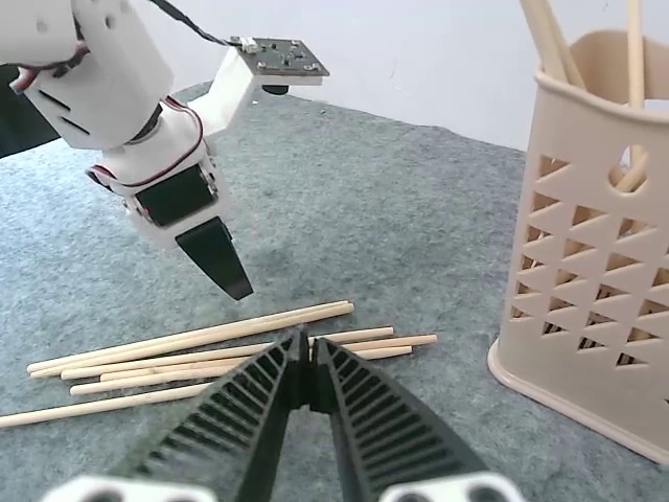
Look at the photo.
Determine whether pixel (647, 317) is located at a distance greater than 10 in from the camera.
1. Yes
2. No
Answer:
2. No
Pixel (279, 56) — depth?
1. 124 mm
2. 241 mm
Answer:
2. 241 mm
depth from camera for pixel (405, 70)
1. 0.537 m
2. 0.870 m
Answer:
1. 0.537 m
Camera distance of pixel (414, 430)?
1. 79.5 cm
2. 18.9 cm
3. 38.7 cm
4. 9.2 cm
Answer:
4. 9.2 cm
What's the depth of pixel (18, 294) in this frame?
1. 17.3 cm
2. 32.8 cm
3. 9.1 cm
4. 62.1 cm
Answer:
2. 32.8 cm
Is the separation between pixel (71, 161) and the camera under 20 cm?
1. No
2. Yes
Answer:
1. No
